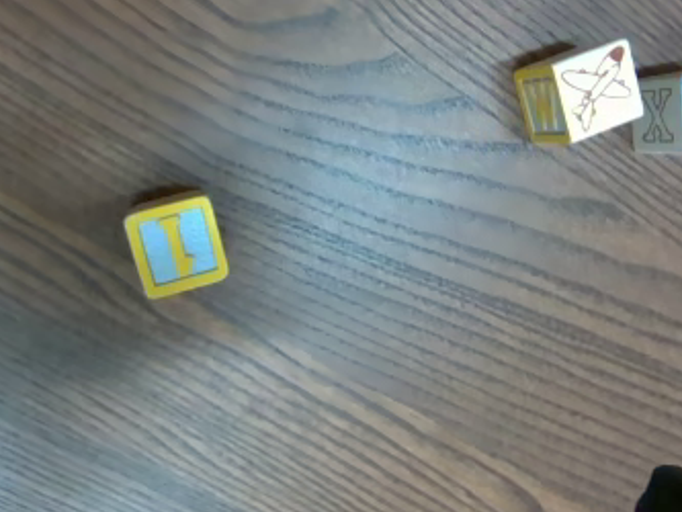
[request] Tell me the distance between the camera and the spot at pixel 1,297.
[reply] Estimated at 23.9 cm.
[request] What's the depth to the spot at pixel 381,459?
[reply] Around 28.7 cm.
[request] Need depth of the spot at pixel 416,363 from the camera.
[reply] 28.3 cm from the camera.
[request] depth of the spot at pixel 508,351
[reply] I'd say 29.2 cm.
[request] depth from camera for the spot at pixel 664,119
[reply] Its depth is about 26.6 cm.
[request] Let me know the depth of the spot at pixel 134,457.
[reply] Close to 26.1 cm.
